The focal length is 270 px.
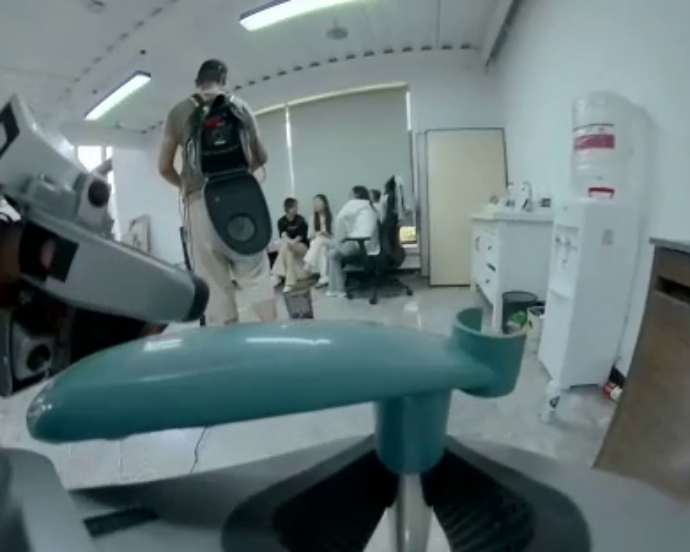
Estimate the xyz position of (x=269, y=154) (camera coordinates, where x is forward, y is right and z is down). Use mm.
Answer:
(3910, -1161, -1796)

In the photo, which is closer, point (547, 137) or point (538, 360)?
point (538, 360)

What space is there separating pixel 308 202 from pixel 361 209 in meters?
1.335

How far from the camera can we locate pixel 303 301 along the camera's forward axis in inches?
89.06

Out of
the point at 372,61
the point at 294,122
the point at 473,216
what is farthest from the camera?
the point at 294,122

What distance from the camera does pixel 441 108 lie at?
2.942 m

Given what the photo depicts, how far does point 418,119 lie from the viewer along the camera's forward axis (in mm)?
3066

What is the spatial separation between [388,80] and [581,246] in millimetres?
3384

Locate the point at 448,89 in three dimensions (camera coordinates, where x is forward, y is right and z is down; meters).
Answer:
(2.861, 1.180, -2.410)

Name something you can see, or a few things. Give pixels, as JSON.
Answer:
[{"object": "backpack", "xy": [213, 181]}]

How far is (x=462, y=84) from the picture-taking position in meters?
2.782

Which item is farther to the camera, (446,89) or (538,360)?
(446,89)

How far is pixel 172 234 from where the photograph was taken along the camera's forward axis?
14.854 feet

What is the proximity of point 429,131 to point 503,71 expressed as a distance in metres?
1.129

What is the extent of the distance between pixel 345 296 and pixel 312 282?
0.689 m

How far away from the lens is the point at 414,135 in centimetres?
314.8

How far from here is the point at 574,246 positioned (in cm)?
83.5

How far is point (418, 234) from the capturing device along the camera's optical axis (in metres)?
3.438
